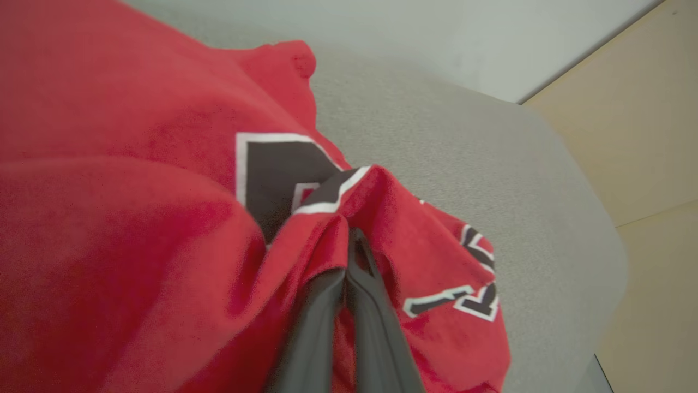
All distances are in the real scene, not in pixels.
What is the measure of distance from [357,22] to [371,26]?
0.031m

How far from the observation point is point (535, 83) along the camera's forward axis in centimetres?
75.3

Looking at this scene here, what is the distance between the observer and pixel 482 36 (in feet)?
1.912

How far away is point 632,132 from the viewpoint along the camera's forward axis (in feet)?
1.918

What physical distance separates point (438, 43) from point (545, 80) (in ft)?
1.311

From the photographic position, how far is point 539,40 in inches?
24.26

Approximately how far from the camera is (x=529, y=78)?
0.729 m

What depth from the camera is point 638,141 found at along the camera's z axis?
58.3 cm

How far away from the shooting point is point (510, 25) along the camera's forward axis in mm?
561

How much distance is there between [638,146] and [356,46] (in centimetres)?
69.5

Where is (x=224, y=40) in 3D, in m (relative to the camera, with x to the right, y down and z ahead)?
(-0.100, -0.145, 0.214)

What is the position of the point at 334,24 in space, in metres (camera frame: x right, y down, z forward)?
(-0.022, -0.358, 0.488)

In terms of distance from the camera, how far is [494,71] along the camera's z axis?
682 mm
